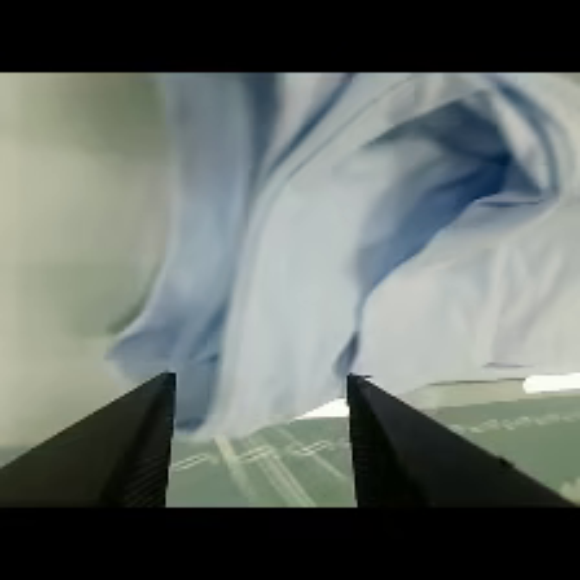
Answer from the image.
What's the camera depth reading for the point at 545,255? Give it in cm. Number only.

35.2

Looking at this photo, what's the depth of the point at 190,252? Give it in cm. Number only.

23.2

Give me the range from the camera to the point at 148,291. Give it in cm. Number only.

23.0

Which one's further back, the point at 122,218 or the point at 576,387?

point at 576,387

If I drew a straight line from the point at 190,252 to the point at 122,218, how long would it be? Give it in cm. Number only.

3.0

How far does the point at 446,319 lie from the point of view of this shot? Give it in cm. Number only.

33.2

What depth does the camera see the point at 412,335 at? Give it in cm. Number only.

32.4

